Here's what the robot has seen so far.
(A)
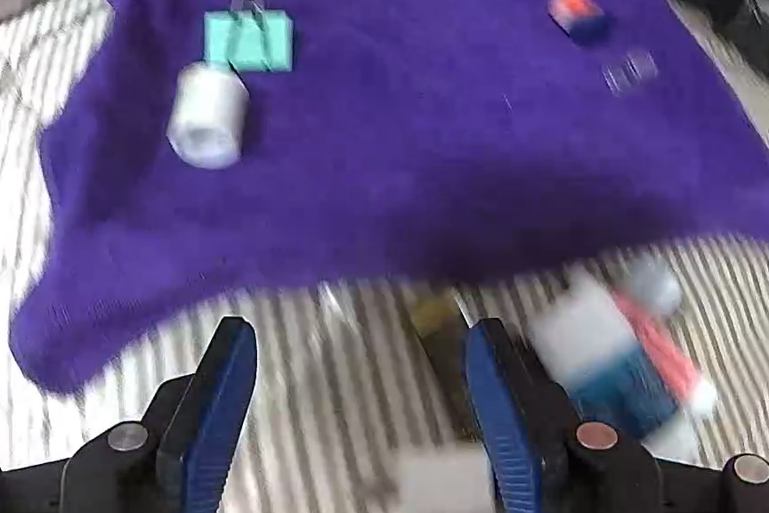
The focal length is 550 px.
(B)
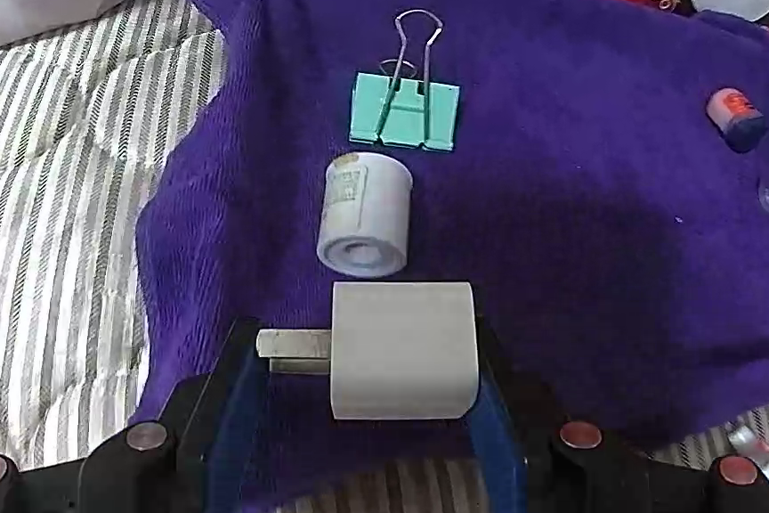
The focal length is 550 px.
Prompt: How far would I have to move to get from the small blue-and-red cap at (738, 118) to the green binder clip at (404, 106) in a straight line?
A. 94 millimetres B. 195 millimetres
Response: B

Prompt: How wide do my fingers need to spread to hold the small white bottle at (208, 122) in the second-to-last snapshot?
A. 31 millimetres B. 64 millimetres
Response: A

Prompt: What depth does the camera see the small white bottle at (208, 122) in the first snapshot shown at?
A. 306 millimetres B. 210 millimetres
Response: B

